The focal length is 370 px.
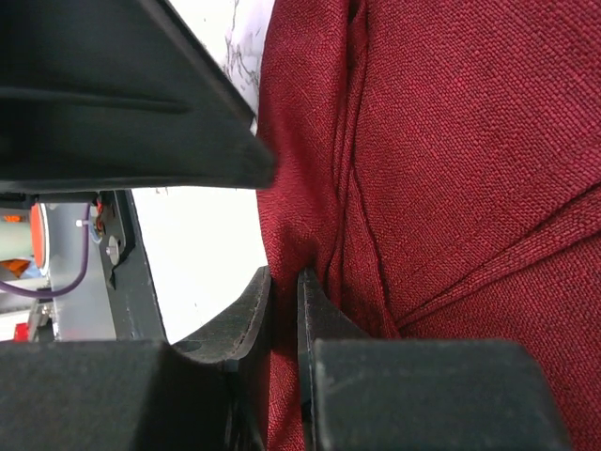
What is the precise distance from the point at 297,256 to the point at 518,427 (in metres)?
0.108

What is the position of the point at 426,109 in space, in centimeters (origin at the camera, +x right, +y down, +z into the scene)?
(3.8, -3.6, 11.3)

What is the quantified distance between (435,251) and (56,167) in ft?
0.363

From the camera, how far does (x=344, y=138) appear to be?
0.134 meters

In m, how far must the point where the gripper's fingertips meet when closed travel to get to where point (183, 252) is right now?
0.142

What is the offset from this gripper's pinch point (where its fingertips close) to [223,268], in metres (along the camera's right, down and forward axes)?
(-0.043, 0.005, 0.076)

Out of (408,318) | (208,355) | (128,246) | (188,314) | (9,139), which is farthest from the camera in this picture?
(128,246)

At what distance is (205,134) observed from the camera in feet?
0.355

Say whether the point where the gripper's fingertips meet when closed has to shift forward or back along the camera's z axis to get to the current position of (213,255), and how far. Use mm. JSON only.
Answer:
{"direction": "forward", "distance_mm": 83}

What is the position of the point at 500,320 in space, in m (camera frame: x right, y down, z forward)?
(0.056, 0.026, 0.103)

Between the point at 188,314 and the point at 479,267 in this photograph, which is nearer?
the point at 479,267

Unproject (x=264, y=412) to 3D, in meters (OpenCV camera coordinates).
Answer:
(-0.011, 0.053, 0.106)

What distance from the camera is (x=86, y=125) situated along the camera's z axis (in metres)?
0.097

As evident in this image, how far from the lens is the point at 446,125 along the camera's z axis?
0.109 metres

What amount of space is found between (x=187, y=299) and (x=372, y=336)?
0.570ft

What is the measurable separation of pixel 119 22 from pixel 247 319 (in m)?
0.079

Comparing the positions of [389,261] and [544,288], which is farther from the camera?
[389,261]

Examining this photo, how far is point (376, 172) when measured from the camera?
0.422 feet

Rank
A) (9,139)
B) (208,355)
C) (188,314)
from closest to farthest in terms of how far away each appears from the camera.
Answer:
(208,355)
(9,139)
(188,314)

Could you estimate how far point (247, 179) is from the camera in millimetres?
120

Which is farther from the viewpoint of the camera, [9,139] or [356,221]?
[356,221]

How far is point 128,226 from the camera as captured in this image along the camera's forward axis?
34.8cm

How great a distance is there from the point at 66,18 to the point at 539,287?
0.439 ft

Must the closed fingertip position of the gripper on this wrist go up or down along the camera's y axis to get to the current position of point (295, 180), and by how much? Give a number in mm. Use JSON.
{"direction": "up", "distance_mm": 36}

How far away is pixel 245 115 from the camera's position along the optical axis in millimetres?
116

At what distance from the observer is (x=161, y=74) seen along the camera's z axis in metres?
0.096
